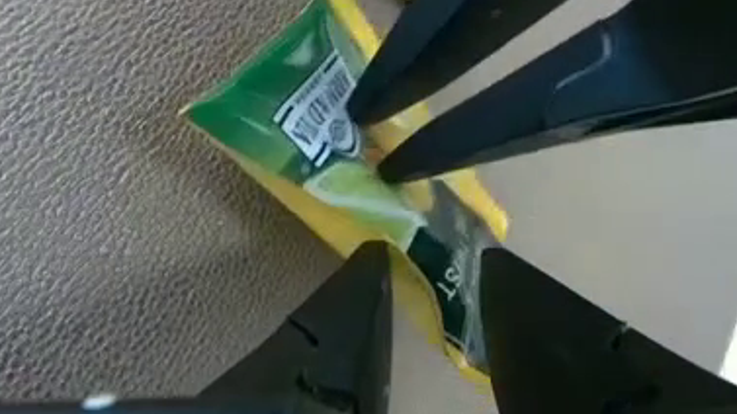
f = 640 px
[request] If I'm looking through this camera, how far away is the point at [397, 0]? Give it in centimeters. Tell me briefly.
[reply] The camera is 14.9 cm from the point at [397, 0].
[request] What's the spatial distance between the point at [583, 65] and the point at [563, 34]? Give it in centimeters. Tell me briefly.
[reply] That's roughly 10.1 cm.
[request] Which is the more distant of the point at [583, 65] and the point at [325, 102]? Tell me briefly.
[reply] My answer is the point at [325, 102].
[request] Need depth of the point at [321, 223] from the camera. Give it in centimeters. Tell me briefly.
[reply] It's 12.2 cm away.
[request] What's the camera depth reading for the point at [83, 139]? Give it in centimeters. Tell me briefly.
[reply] The camera is 10.5 cm from the point at [83, 139].
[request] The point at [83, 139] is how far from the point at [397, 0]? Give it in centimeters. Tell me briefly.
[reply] Estimated: 8.0 cm.
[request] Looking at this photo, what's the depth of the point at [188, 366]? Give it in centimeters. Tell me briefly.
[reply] It's roughly 11.4 cm from the lens.
